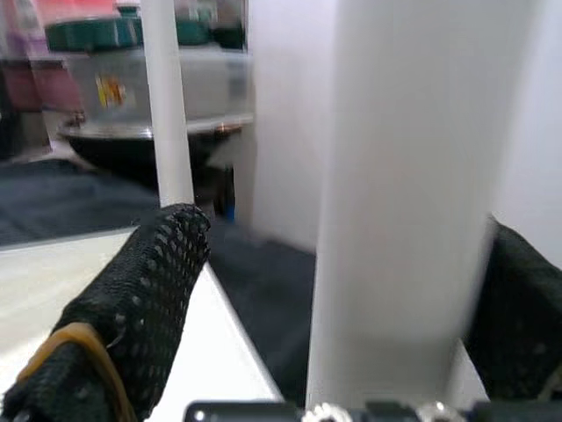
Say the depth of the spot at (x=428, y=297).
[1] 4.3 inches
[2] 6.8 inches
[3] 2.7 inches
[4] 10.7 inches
3
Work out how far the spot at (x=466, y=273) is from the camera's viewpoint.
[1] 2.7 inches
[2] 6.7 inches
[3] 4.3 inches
1
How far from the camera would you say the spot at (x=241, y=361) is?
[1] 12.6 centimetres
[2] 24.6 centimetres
2
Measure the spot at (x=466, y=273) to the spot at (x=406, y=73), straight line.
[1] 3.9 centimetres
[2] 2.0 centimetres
1
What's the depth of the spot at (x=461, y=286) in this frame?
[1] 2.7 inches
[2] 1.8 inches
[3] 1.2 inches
1
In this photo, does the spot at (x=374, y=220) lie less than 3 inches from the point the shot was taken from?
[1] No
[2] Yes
2
